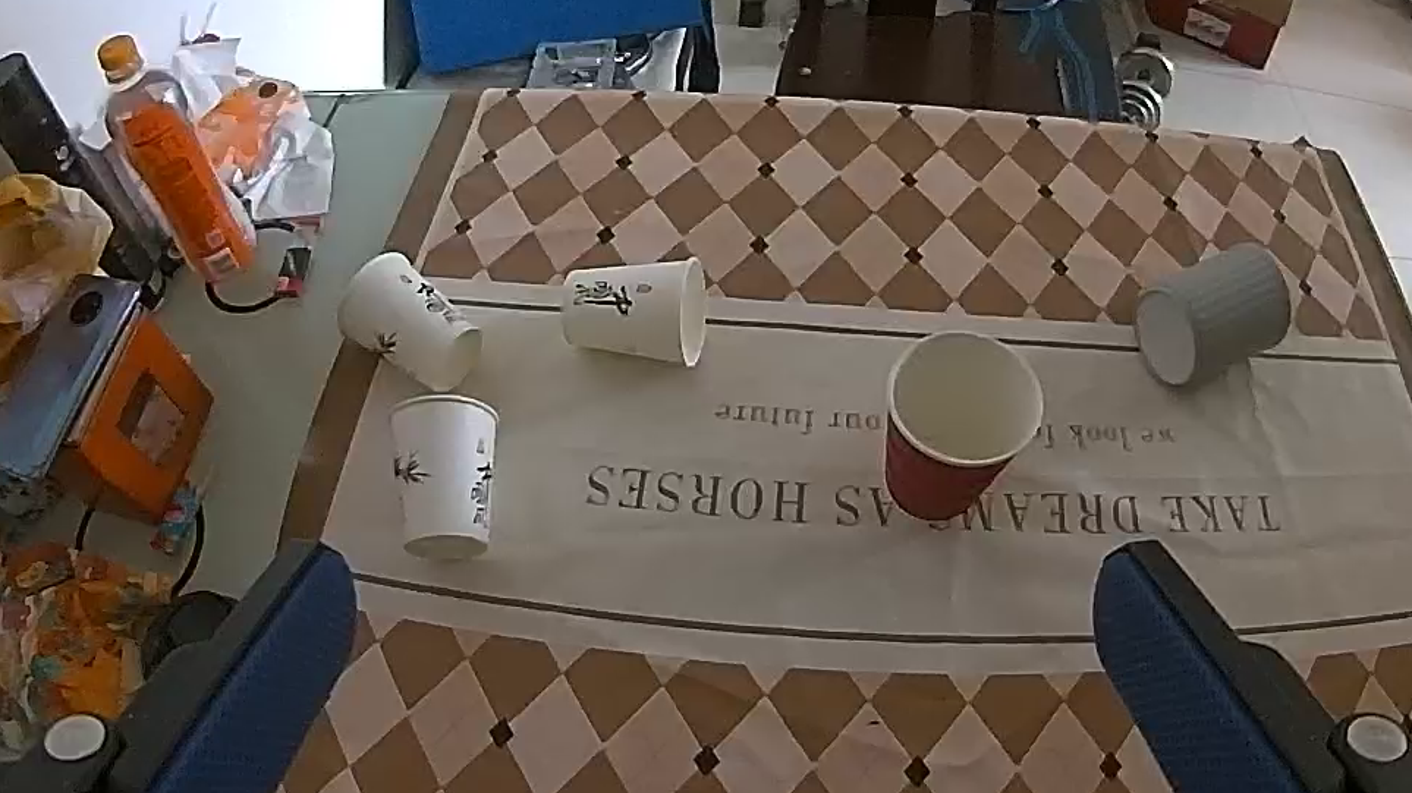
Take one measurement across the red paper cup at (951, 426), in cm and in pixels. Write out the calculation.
Actual span ≈ 8.9 cm
Edge pixels: (888, 424), (1037, 430)
Span in the image = √((1037 - 888)² + (430 - 424)²) = 149 px
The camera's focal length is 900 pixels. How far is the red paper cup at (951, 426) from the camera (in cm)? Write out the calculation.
Distance = focal length · actual span / span in the image = 900 · 8.9 / 149 = 53.8 cm
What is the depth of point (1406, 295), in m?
1.582
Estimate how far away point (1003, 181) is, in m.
0.756
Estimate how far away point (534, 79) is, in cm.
126.9
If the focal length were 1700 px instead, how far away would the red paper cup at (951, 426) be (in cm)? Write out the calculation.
Distance = focal length · actual span / span in the image = 1700 · 8.9 / 149 = 101.5 cm
